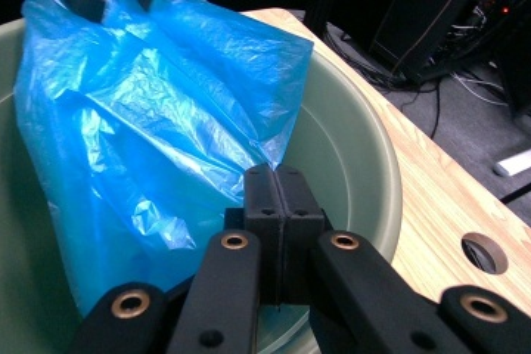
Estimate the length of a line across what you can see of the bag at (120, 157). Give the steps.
Actual size ≈ 10.6 cm
Edges: (31, 157), (282, 157)
Size in the image = 282 − 31 = 251 px
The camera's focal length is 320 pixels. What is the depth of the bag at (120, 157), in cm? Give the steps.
Depth = focal length × actual size ÷ size in the image = 320 × 10.6 ÷ 251 = 13.5 cm
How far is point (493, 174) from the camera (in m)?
1.296
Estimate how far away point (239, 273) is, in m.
0.061
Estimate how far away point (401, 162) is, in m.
0.422
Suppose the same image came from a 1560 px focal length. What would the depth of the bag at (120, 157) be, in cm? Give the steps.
Depth = focal length × actual size ÷ size in the image = 1560 × 10.6 ÷ 251 = 65.9 cm
